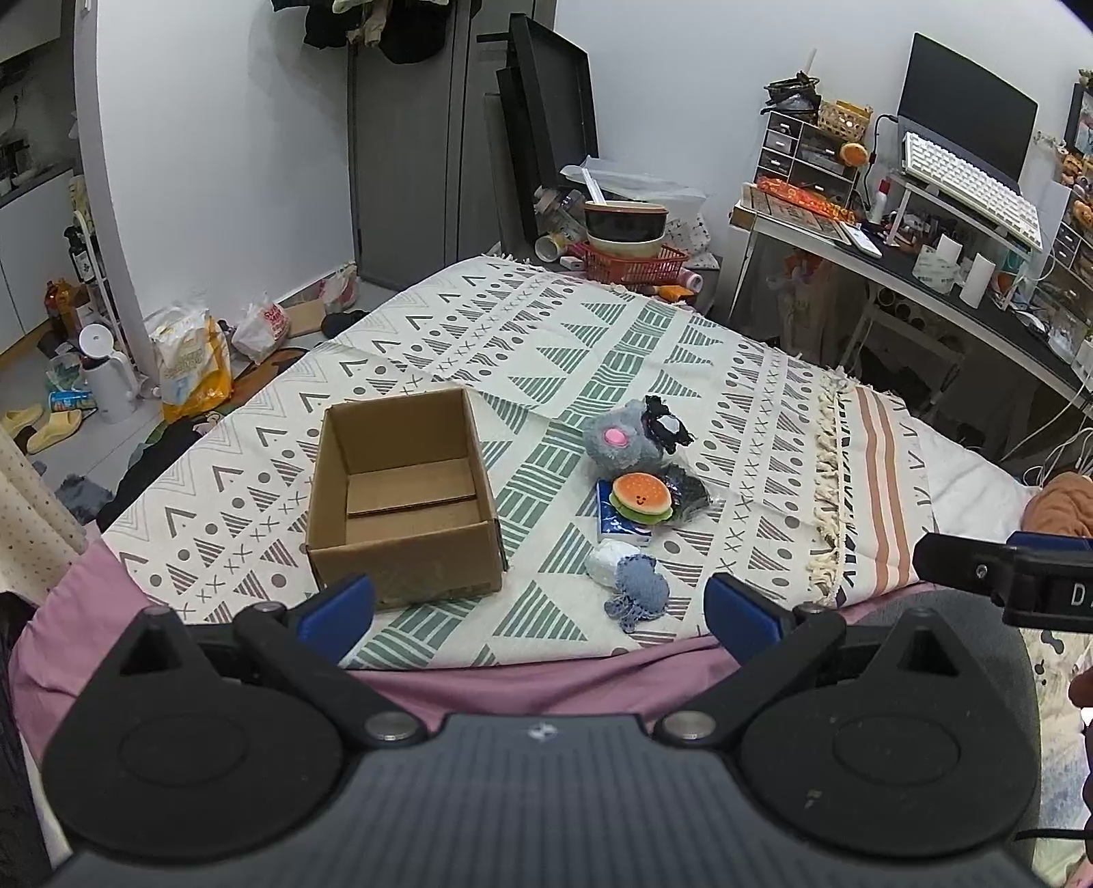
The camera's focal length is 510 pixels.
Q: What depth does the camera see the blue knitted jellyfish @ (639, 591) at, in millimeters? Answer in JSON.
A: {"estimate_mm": 427}
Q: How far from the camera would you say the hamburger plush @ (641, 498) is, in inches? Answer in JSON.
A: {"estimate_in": 18.8}
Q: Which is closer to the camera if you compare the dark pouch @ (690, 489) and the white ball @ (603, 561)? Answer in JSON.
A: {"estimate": "white ball"}
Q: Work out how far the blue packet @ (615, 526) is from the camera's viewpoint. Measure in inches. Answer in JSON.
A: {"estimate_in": 19.2}
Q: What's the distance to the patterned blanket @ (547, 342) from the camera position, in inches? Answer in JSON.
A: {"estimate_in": 29.8}
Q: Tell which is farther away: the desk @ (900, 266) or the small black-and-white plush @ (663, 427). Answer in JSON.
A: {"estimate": "desk"}
